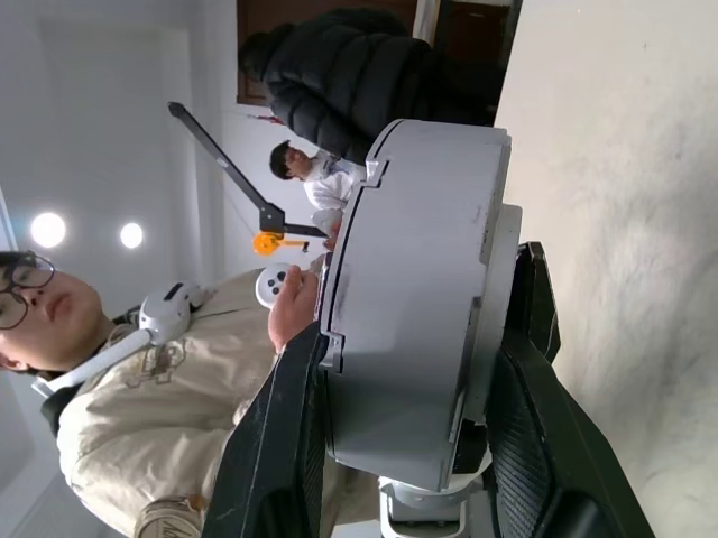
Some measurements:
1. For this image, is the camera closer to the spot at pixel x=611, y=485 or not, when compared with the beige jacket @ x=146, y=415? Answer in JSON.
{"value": true}
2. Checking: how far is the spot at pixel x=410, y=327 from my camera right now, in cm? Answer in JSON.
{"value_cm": 7.5}
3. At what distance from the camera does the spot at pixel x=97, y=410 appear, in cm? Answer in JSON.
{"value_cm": 68.1}
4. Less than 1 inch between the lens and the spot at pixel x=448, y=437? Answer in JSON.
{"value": false}
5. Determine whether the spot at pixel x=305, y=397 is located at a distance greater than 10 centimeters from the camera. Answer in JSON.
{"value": false}
